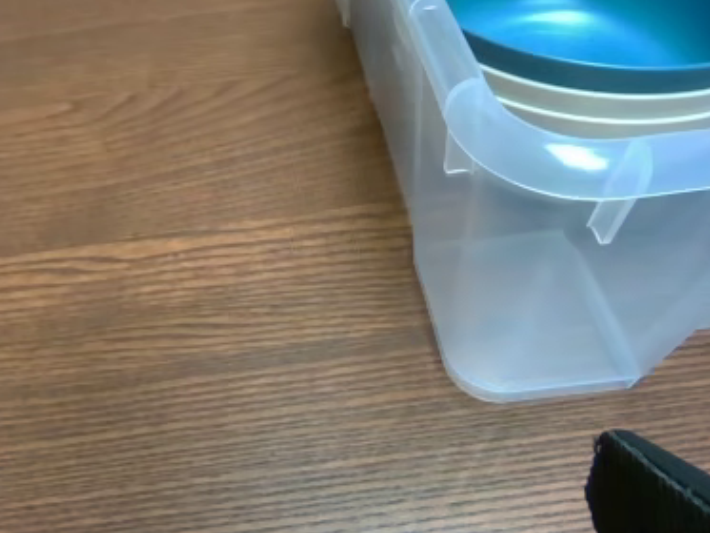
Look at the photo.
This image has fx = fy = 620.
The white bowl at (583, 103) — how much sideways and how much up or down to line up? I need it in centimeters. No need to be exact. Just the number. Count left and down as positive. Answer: -11, -2
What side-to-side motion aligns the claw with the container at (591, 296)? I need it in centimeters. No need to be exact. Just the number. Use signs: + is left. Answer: -9
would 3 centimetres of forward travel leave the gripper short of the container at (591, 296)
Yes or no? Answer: yes
